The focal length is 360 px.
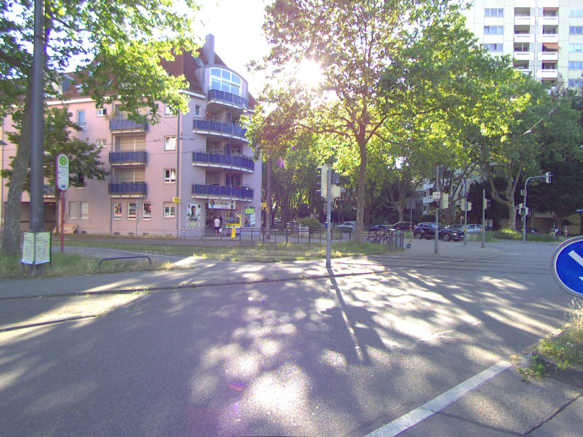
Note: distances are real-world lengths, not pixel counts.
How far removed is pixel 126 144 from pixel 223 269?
25984 millimetres

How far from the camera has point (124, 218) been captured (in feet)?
103

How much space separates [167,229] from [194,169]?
558 cm

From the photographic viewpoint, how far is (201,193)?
102ft

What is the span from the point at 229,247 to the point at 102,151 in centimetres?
2050

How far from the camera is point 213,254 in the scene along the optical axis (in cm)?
1485

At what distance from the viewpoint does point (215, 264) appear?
1226cm

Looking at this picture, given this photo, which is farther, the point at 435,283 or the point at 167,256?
the point at 167,256

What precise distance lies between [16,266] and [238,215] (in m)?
25.0

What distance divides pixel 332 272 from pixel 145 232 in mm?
21381

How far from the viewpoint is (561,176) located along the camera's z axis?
155ft

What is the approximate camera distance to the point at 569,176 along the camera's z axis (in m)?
46.9

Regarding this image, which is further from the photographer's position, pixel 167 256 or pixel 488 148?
pixel 488 148

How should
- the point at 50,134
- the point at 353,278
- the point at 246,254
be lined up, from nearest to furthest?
the point at 353,278
the point at 246,254
the point at 50,134

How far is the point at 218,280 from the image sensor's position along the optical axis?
355 inches

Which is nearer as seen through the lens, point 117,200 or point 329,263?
point 329,263

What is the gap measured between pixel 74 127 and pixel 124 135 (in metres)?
4.80

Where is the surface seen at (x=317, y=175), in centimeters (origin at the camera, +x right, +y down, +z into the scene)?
(90, -146, 1276)

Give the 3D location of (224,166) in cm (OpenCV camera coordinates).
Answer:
(-626, -467, 3308)

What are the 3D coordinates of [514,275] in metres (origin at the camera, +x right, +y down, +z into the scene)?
(6.65, 1.62, 11.02)

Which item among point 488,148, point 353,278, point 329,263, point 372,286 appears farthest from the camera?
point 488,148

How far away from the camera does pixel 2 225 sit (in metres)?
11.7

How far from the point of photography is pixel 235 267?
1146 centimetres
